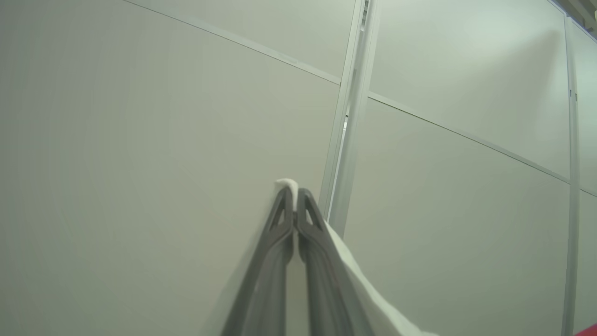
[request] Which one's further back, the spot at pixel 107,18 or the spot at pixel 535,192?
[reply] The spot at pixel 535,192 is the farther one.
[request] Distance of the metal post seen at 352,118 from the lens?
[reply] That's 47.5 cm.
[request] Please tell me the depth of the spot at pixel 63,240 as seen from the camera.
[reply] About 31.6 cm from the camera.
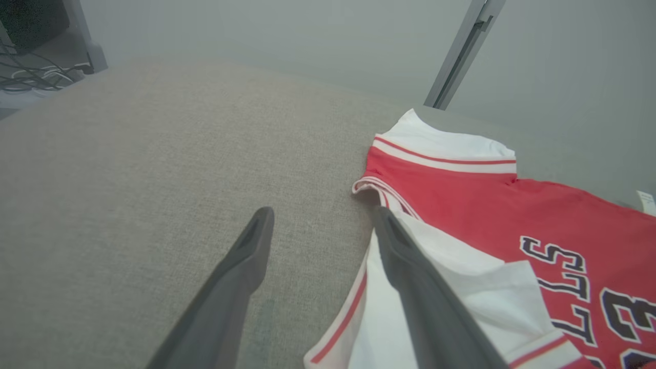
[request] Which one's further back, the spot at pixel 214,29 or the spot at pixel 495,155?
[reply] The spot at pixel 214,29 is the farther one.
[request] Distance of the pale grey wall seen at 307,31 from the lens?
[reply] That's 62.4 cm.
[request] Please tell me the depth of the spot at pixel 344,116 as seen from the camera.
[reply] About 32.4 cm from the camera.
